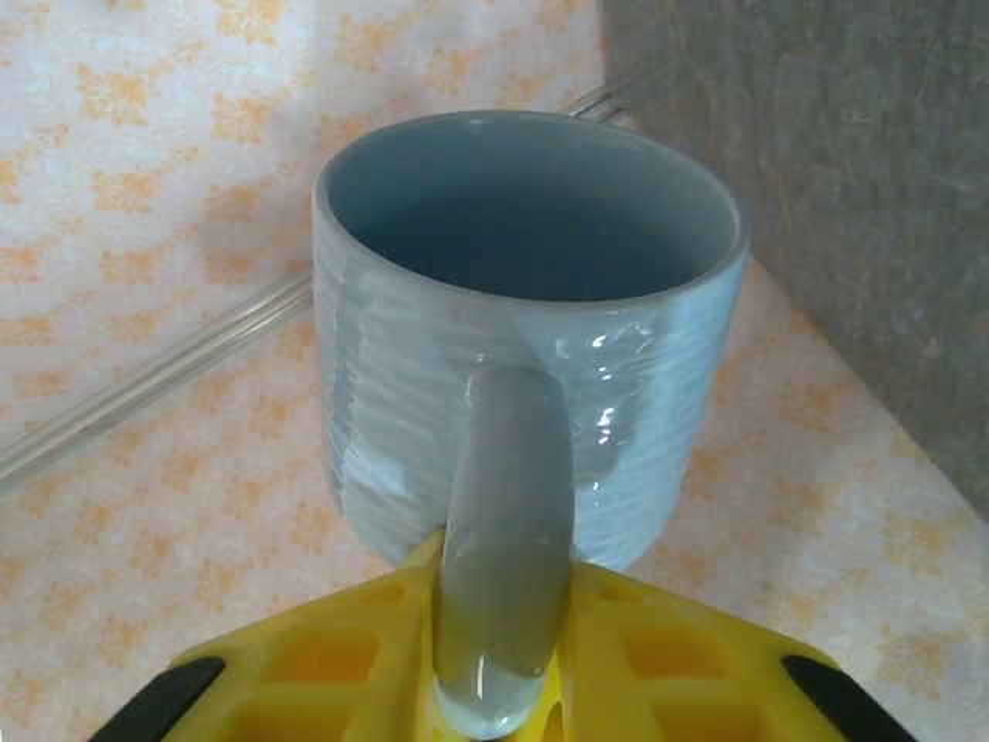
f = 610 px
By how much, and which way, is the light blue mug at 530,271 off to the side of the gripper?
0.8 centimeters to the right
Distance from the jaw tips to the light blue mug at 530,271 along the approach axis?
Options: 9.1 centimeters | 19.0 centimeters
9.1 centimeters
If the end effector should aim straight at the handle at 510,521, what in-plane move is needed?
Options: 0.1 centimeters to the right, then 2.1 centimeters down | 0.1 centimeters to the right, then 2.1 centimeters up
0.1 centimeters to the right, then 2.1 centimeters up
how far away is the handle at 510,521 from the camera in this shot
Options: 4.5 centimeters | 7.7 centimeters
7.7 centimeters
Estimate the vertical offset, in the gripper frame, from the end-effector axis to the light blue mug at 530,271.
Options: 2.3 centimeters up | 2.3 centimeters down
2.3 centimeters up
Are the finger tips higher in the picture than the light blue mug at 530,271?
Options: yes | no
no
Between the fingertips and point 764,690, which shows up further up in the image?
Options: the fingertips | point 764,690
the fingertips
